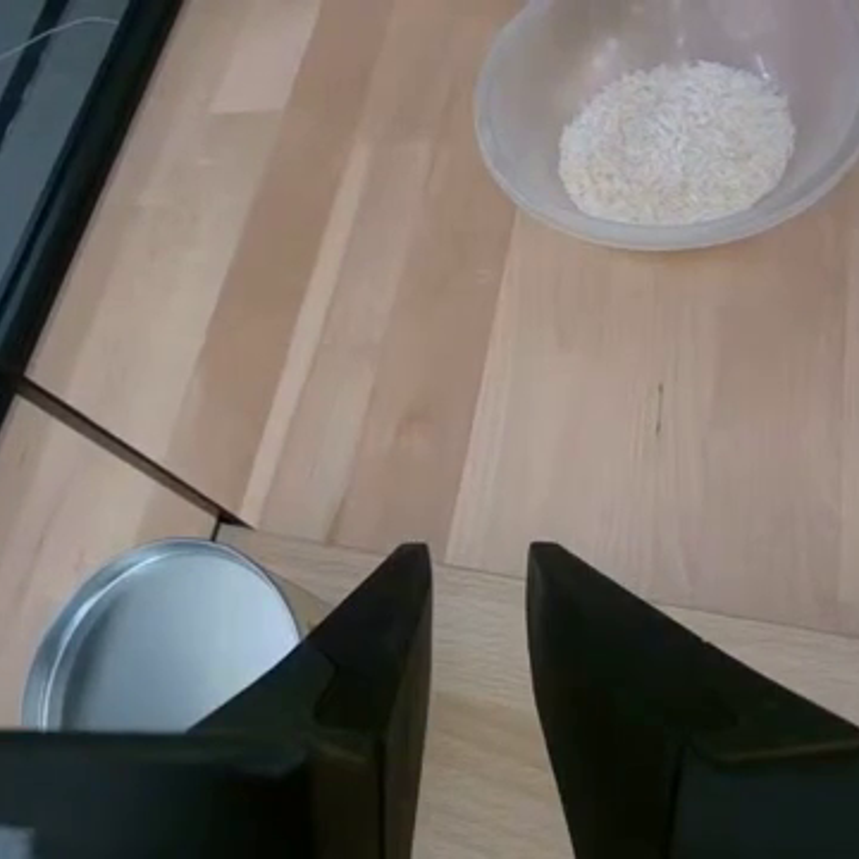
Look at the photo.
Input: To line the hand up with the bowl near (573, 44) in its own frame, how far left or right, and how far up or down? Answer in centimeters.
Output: Move the gripper 6.7 cm right and 10.5 cm up.
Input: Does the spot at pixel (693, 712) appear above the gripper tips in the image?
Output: No.
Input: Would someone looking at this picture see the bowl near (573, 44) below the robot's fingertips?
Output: No.
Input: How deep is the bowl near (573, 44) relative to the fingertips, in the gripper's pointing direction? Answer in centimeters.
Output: Close to 29.8 cm.
